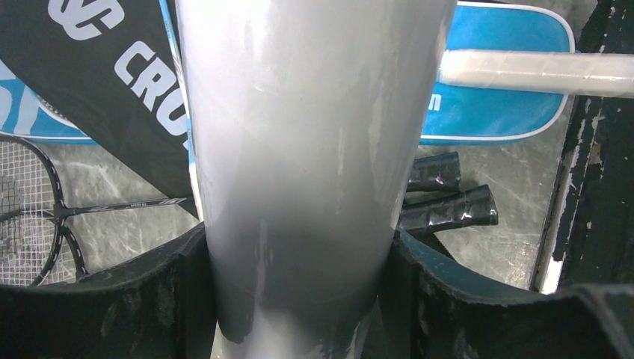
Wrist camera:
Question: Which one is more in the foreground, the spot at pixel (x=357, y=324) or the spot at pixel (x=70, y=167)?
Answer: spot at pixel (x=357, y=324)

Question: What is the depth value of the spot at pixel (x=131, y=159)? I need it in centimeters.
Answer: 33.2

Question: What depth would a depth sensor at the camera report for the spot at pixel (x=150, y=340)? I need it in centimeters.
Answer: 7.2

